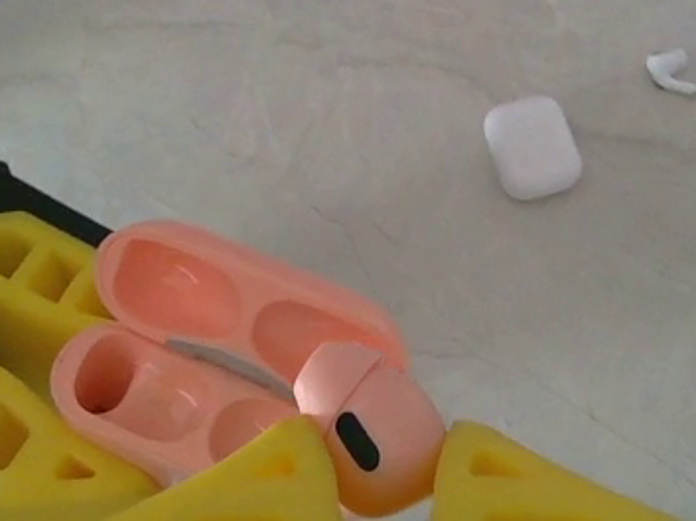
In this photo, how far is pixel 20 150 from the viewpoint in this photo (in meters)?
0.533

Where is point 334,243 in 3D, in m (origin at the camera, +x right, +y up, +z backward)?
(-0.007, 0.010, -0.442)

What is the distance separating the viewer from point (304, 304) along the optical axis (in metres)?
0.136

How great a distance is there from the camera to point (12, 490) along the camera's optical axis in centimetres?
13.7

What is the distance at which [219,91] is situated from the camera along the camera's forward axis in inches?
20.00

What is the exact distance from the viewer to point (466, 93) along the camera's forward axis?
0.458 meters

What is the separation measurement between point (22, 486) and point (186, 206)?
35.2 cm

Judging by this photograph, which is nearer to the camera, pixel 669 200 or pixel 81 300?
pixel 81 300

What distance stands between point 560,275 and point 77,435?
0.302 meters

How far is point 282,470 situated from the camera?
0.083 meters

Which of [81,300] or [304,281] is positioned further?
[81,300]

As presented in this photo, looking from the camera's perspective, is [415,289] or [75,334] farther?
[415,289]

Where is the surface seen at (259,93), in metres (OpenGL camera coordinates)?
(-0.058, 0.109, -0.499)

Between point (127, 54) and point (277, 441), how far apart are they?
1.663ft

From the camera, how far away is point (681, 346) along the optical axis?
1.220ft

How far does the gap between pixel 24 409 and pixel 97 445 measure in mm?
15

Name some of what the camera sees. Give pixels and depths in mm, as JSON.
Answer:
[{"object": "salmon-pink charging case", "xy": [174, 366], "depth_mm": 147}, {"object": "white earbud", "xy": [669, 72], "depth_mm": 421}, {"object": "white case", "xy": [533, 147], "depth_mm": 413}, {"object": "salmon-pink earbud", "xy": [379, 431], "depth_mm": 87}]

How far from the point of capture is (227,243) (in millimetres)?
142
